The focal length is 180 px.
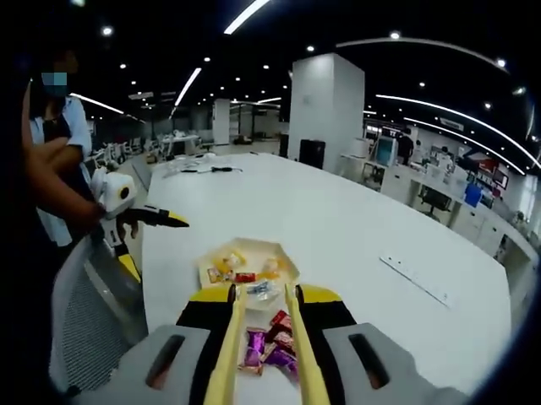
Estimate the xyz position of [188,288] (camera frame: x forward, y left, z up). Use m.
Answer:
(0.324, 0.167, -0.175)

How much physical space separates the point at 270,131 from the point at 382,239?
6.04 metres

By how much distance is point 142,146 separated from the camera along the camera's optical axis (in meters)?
5.20

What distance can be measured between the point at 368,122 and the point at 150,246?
285.77 inches

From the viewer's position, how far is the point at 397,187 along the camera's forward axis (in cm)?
182.0

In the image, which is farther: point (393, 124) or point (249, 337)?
point (393, 124)

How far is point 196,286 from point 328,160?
288.4 cm

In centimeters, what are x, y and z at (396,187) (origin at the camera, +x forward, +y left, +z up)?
(183.8, -164.6, 24.3)

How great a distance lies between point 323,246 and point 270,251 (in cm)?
15.9

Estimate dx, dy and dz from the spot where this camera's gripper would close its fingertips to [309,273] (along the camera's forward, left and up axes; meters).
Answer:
(0.262, -0.089, -0.102)

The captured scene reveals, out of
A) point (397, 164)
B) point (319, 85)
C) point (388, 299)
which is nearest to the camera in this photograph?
point (388, 299)

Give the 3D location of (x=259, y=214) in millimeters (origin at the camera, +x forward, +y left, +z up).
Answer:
(640, 25, -29)

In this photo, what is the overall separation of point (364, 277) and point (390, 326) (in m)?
0.15

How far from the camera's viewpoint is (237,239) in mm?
450

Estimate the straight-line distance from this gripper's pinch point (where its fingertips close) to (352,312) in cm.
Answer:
27.2

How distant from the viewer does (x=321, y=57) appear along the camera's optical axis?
82.20 inches

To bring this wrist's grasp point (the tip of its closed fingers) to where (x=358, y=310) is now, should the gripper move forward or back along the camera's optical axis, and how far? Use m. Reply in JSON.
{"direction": "forward", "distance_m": 0.158}

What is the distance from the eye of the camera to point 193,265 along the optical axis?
0.39m

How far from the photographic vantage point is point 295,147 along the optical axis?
321.2cm

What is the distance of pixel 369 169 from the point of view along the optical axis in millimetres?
3504

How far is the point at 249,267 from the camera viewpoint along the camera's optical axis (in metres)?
0.39

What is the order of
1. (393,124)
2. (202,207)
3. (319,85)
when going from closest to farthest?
(202,207)
(319,85)
(393,124)

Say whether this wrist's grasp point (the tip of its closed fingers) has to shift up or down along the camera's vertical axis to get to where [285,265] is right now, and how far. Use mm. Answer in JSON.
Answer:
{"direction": "down", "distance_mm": 79}

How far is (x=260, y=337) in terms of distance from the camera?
0.23 m

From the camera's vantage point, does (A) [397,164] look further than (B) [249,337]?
Yes

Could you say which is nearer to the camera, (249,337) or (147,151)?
(249,337)

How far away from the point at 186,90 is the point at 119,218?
6433mm
